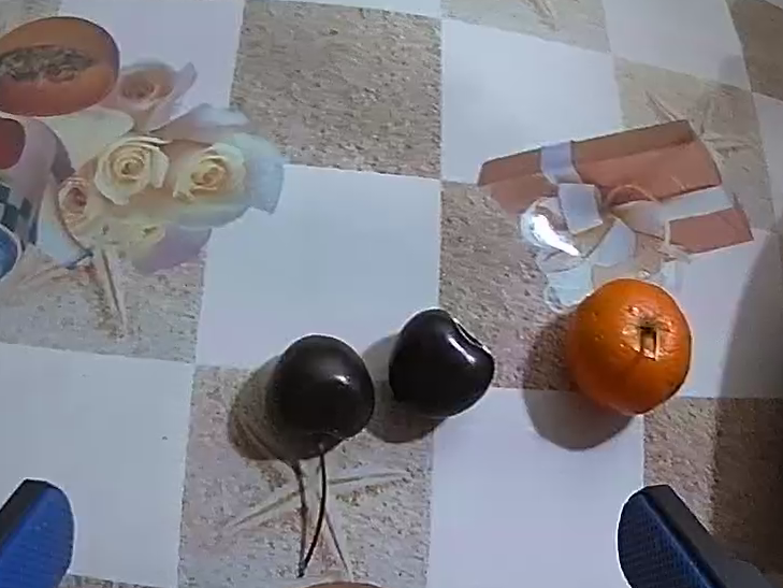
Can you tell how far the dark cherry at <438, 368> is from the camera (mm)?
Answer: approximately 162 mm
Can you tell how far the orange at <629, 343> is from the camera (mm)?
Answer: approximately 159 mm
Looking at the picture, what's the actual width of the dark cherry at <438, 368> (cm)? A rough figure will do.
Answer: approximately 3 cm
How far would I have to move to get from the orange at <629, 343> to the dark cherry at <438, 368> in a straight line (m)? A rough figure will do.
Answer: approximately 0.05 m
